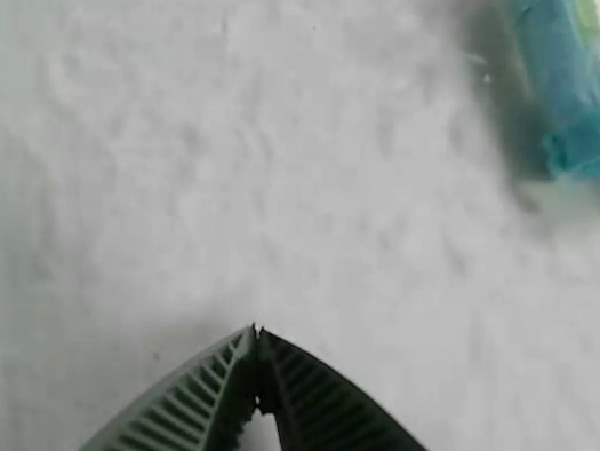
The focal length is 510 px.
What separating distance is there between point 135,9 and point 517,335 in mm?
162

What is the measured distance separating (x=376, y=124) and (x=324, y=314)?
0.061 metres

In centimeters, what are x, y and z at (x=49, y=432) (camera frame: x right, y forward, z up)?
(-7.6, 15.4, -6.3)

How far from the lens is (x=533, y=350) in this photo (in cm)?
14.2

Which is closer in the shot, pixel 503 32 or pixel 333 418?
pixel 333 418

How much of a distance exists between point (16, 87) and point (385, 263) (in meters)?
0.141

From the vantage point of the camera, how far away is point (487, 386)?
14.2cm

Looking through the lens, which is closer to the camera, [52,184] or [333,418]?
[333,418]

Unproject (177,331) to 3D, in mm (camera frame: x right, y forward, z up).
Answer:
(-38, 158, -33)

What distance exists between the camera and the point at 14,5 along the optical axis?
19.0 cm

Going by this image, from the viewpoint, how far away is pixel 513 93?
0.516 feet

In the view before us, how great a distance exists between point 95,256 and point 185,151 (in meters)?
0.045

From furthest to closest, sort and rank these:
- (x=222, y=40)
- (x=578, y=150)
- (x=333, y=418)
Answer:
(x=222, y=40) → (x=578, y=150) → (x=333, y=418)

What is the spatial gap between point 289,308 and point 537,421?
7.3 centimetres

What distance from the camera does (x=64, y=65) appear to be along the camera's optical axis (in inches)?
7.05

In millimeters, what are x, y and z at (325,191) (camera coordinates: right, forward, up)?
(8, 161, 11)

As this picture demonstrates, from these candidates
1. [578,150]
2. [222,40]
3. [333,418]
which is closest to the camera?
[333,418]

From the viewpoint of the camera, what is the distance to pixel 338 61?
16.9 centimetres

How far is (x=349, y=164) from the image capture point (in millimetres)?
161

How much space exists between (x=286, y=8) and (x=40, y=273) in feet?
0.386

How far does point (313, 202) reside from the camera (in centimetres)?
16.2

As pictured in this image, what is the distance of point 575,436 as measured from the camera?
5.30 inches
